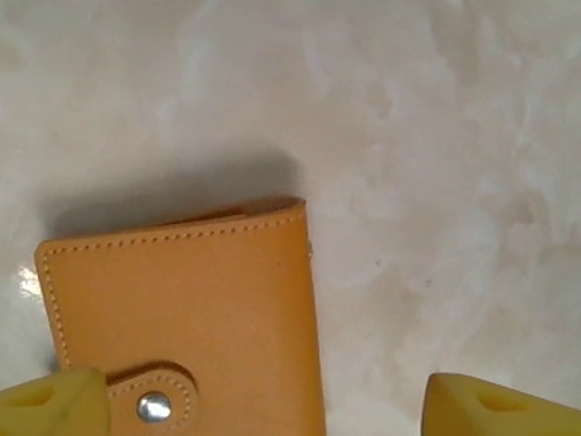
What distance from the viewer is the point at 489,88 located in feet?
0.62

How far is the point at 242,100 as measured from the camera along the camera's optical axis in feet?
0.56

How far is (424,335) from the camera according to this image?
0.21 m

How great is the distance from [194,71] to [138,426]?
10.3 centimetres

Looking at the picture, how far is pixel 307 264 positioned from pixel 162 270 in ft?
0.14

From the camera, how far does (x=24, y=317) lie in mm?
175

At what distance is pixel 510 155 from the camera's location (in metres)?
0.20

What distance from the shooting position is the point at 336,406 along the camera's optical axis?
8.49 inches

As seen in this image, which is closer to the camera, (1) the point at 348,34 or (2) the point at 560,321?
(1) the point at 348,34

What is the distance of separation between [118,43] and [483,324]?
15.8 centimetres

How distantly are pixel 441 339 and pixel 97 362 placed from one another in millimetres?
119

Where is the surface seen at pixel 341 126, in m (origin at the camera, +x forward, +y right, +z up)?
(0.181, 0.015, 0.028)

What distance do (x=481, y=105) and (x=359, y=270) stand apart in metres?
0.07

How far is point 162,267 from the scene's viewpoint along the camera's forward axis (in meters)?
0.16

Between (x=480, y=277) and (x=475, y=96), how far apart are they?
0.212 feet

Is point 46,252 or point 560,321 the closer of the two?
point 46,252

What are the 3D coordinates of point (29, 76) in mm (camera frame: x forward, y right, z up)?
(153, -69, 38)

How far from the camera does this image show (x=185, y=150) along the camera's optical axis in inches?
6.71

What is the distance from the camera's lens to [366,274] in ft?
0.66

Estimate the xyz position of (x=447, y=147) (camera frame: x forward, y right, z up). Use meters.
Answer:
(0.192, 0.050, 0.023)
